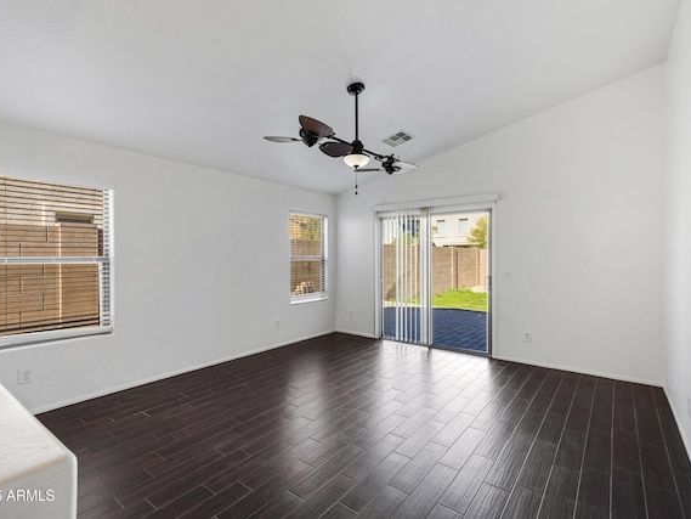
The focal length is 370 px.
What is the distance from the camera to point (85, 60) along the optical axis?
257 centimetres

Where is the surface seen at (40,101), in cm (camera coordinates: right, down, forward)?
(-240, -125, 297)

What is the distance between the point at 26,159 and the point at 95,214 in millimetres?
696

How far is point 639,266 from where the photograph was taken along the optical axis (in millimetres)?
3884

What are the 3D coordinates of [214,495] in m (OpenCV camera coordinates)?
(-0.79, 1.42, 2.23)

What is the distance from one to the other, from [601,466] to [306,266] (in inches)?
184

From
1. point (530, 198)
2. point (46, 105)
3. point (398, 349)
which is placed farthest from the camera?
point (398, 349)

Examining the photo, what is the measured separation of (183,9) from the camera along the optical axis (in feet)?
7.46

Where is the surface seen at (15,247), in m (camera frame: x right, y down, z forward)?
(-2.93, -0.11, 3.36)

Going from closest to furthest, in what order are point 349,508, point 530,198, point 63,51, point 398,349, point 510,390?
point 349,508
point 63,51
point 510,390
point 530,198
point 398,349

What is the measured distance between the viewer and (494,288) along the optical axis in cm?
488

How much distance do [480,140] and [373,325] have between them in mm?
3284

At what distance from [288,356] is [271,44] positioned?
12.5 ft

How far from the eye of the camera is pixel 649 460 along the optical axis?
248 cm

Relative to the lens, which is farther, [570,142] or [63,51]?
[570,142]

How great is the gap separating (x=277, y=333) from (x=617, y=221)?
4.67 meters

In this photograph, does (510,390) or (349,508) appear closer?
(349,508)

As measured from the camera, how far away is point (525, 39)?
2969 millimetres

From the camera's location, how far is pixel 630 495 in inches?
84.3

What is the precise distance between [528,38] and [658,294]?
2.96 meters

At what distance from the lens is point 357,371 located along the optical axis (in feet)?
14.6

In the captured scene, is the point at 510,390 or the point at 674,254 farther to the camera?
the point at 510,390

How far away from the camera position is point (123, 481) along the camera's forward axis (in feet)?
7.81
